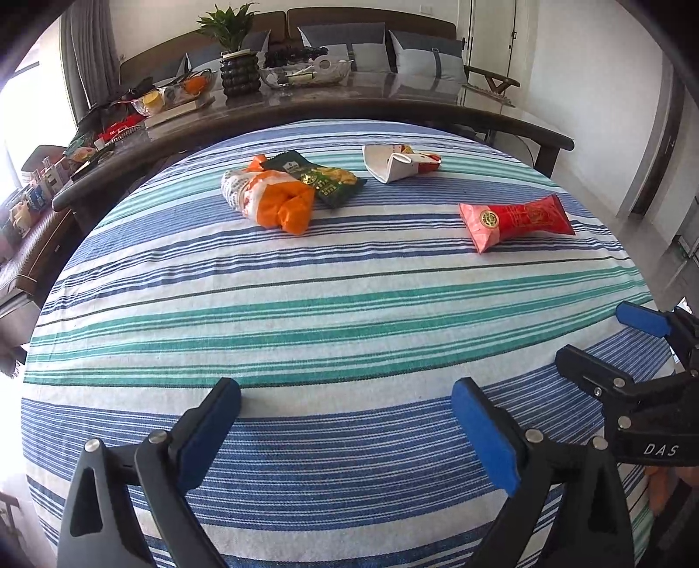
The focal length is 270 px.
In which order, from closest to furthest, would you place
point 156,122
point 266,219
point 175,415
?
point 175,415 < point 266,219 < point 156,122

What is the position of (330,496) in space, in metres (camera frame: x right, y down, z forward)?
(-0.006, 0.077, 0.086)

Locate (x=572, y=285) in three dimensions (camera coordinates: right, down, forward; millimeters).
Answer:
(178, -13, 153)

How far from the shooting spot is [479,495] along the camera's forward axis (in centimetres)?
8.2

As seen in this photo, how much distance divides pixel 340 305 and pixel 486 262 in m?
0.106

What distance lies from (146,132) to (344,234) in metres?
0.617

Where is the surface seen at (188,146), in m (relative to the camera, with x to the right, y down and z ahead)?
(-0.263, -0.261, 0.337)

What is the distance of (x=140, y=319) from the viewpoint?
0.446ft

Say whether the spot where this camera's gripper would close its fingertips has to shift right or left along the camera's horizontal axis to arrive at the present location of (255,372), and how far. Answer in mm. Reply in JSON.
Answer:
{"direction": "left", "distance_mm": 42}

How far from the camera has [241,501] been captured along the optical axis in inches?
3.22

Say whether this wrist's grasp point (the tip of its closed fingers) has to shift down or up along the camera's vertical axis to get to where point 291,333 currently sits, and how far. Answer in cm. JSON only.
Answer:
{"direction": "up", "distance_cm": 1.9}

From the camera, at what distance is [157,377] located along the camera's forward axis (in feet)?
0.374

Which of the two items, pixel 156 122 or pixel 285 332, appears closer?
pixel 285 332

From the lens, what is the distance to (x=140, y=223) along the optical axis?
0.672ft

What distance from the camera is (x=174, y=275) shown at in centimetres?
15.8

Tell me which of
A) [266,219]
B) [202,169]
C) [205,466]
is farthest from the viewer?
[202,169]

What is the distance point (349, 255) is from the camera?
6.52 inches

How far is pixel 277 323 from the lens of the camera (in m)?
0.136

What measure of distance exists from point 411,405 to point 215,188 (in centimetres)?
25.6

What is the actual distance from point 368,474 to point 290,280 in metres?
0.110

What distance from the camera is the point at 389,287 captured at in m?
0.150

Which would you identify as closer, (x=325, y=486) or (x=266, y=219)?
(x=325, y=486)

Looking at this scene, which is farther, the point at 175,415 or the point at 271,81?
the point at 271,81

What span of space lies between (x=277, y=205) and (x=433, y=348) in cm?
12.8

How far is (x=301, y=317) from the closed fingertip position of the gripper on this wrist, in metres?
0.036

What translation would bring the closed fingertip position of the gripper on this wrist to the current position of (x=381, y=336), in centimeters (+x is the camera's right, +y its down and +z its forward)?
(1.8, -1.8, 0.1)

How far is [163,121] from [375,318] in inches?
27.29
